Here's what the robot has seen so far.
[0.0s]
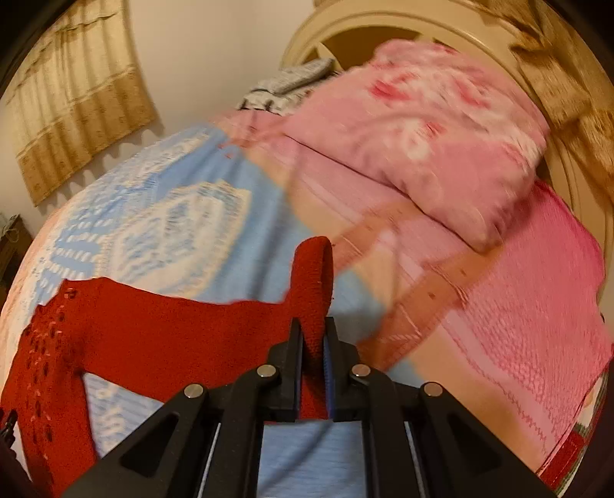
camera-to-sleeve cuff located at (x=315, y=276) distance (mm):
127
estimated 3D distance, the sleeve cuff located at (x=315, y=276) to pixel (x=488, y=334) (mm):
179
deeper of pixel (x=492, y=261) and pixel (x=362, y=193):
pixel (x=362, y=193)
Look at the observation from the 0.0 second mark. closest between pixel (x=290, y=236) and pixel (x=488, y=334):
pixel (x=488, y=334)
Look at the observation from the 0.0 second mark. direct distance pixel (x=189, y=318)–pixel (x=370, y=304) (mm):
176
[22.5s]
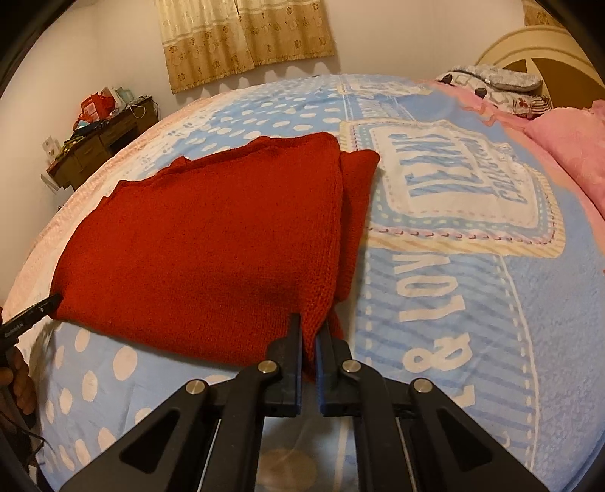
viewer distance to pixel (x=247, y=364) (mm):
111
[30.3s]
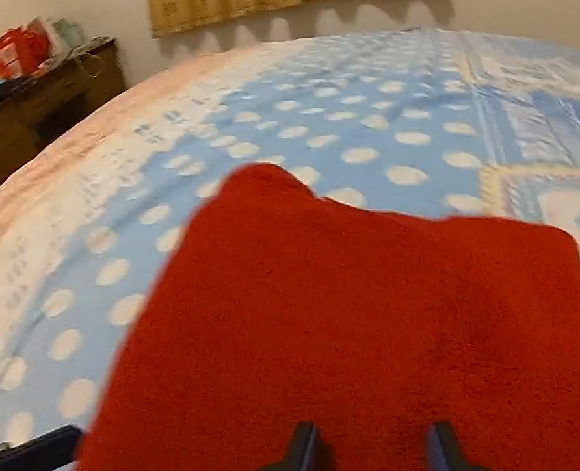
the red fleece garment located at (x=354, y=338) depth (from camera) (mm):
141
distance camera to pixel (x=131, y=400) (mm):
137
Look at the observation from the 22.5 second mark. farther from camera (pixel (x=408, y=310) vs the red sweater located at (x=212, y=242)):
red sweater located at (x=212, y=242)
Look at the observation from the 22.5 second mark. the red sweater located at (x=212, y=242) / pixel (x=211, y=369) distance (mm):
90
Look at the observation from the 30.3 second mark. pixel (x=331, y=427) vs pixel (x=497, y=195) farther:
pixel (x=497, y=195)
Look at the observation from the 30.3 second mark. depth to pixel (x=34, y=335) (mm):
267
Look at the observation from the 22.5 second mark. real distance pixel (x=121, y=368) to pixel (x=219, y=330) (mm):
103
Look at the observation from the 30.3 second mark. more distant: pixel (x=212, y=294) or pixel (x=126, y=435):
pixel (x=212, y=294)
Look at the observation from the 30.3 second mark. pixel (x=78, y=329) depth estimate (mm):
258
